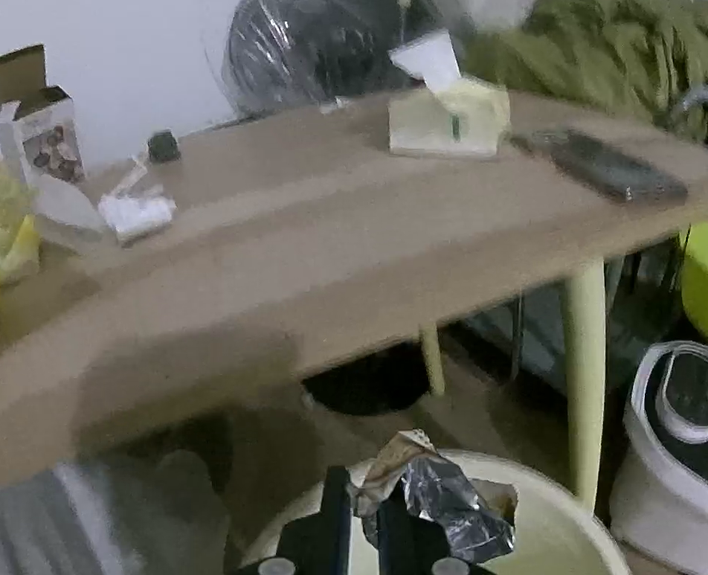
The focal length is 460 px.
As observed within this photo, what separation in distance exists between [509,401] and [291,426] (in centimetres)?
54.0

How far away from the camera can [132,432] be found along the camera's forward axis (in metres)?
0.161

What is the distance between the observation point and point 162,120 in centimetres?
85.6

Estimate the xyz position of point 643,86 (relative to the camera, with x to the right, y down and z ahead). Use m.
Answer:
(0.442, -0.334, 0.557)

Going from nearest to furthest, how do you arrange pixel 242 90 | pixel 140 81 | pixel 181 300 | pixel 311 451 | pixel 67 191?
pixel 181 300 → pixel 67 191 → pixel 140 81 → pixel 242 90 → pixel 311 451

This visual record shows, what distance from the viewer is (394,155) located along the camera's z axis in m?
0.380

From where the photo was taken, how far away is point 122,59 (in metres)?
0.744

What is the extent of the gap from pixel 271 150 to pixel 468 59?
528 mm

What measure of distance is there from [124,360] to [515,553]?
10.58 inches

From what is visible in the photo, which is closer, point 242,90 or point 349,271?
point 349,271

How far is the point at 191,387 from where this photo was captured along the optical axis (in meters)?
0.167

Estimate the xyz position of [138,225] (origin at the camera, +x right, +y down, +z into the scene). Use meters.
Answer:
(-0.149, -0.047, 0.291)

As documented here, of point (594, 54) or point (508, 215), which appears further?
point (594, 54)

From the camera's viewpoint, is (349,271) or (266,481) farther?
(266,481)

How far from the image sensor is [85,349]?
0.194 meters

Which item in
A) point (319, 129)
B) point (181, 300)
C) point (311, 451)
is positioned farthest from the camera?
point (311, 451)

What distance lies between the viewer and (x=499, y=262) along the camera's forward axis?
0.212 metres

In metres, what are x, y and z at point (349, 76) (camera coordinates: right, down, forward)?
(-0.009, -0.409, 0.811)

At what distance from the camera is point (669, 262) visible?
1.040 metres

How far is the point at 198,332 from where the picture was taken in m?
0.193

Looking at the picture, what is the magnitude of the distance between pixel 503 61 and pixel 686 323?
79.2cm

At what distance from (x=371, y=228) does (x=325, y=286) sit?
0.062 metres

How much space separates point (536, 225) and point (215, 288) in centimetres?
17.7
